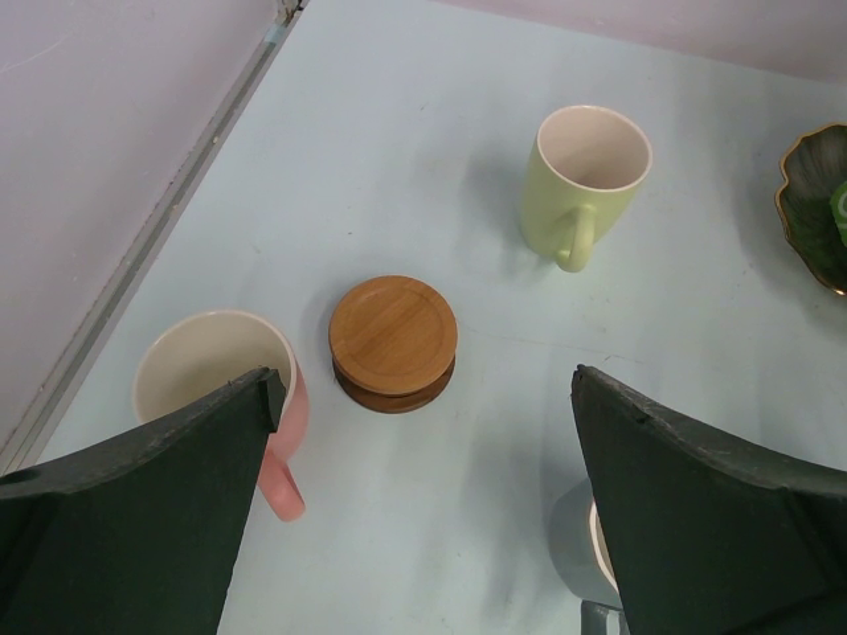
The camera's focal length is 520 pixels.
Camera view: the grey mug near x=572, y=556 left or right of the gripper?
right
